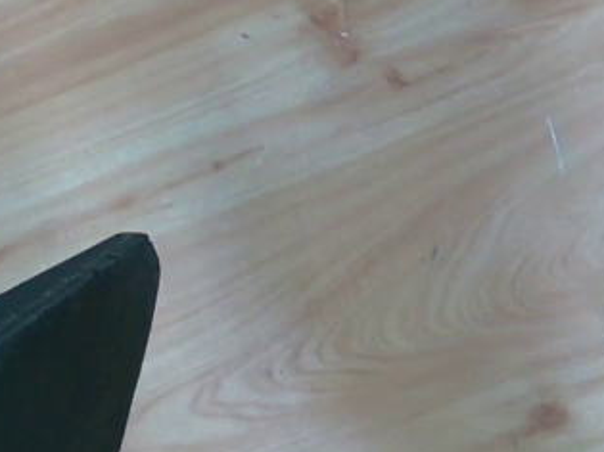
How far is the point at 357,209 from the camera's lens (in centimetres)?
31.6

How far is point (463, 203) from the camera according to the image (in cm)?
31.3

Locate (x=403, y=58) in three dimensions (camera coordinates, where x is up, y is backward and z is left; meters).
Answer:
(0.064, -0.312, -0.039)

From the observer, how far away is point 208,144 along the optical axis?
1.045 ft

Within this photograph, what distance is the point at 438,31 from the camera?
311 millimetres

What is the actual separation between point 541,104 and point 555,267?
0.205 feet

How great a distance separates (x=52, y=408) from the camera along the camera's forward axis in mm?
120

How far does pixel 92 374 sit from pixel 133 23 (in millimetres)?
209

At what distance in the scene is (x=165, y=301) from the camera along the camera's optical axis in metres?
0.322

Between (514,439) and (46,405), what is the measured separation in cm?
23.5

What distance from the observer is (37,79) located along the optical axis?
0.322 metres

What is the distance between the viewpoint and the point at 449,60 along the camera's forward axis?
1.019 feet

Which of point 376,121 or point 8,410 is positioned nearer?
point 8,410

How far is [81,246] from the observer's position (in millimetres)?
323

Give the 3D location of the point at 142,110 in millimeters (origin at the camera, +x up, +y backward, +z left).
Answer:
(45, -320, 60)

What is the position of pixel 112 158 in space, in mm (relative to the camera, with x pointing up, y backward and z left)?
(26, -321, 72)

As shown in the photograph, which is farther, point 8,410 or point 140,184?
point 140,184

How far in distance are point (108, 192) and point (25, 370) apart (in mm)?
216

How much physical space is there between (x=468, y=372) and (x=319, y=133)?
4.22 inches

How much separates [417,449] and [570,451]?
0.058 m
